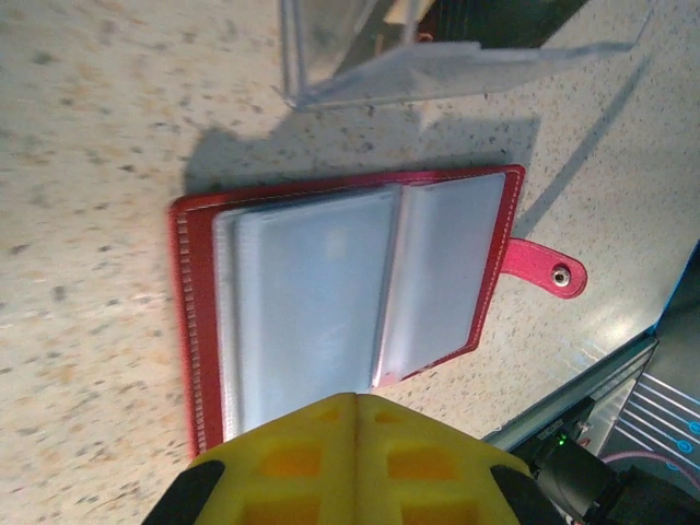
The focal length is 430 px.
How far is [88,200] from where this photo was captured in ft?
0.330

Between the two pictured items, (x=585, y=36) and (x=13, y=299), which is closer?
(x=13, y=299)

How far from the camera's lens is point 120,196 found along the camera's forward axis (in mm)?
105

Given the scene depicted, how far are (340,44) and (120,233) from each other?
0.081m

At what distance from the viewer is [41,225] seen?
97 mm

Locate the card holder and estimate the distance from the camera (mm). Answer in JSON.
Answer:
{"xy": [340, 296], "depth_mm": 148}

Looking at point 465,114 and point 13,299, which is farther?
point 465,114

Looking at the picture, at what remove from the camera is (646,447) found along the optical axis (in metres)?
0.653

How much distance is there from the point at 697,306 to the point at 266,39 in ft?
2.296

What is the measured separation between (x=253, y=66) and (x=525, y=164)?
15.0cm

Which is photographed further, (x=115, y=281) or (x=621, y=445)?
(x=621, y=445)

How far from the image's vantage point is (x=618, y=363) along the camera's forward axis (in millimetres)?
542

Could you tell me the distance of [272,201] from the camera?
0.125m

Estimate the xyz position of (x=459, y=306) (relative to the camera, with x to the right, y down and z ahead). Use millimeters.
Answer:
(54, 22, 208)

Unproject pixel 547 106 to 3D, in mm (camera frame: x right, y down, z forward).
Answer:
(94, -74, 202)

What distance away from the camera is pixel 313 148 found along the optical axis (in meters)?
0.133

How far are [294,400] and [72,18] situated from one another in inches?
5.02

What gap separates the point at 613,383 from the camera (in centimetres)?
55.2
